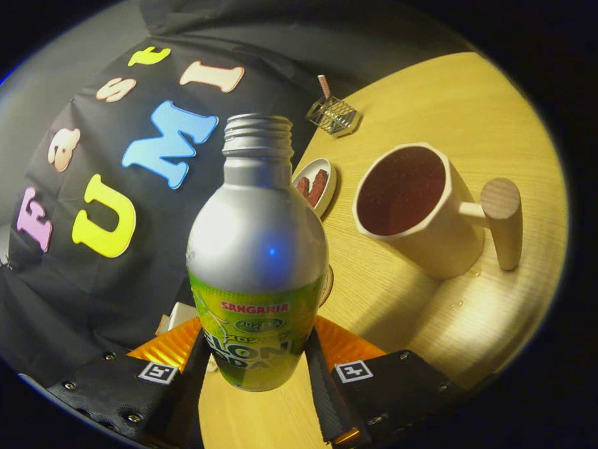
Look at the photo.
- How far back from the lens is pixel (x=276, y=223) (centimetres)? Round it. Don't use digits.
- Eight centimetres.
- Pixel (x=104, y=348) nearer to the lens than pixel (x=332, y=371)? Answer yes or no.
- No.
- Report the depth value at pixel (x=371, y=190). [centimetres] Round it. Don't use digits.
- Eighteen centimetres.
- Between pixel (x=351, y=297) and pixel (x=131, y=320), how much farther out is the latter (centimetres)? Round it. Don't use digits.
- Thirty-five centimetres.
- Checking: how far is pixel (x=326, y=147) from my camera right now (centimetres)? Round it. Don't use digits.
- Sixty-three centimetres.
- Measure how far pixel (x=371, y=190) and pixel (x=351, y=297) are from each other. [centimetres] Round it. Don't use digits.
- Sixteen centimetres.
